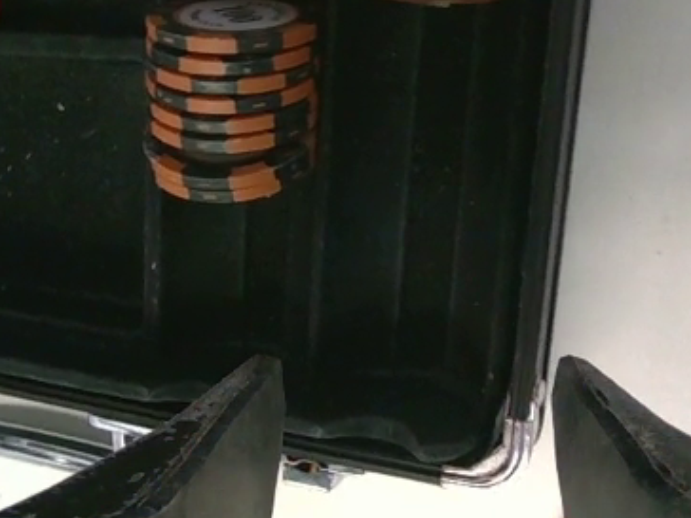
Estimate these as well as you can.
Distance of the surface at 82,107 from the lens? Measure in mm. Somewhere near 231 mm.
What's the camera's distance to the surface at 23,203? Measure in mm. It's about 246 mm away.
Which one's nearer, the surface at 261,422 or the surface at 452,122? The surface at 261,422 is in front.
Compare the depth of the surface at 485,351 and the surface at 27,198. Which is farther? the surface at 27,198
Under 100 mm from the camera, the surface at 614,334? no
How far are the surface at 452,122 and the surface at 261,422 from each other? Measure in mm. Straight line: 91 mm.
What is the direct line distance between the surface at 485,351 and the surface at 82,107? Measure in mm. About 128 mm.
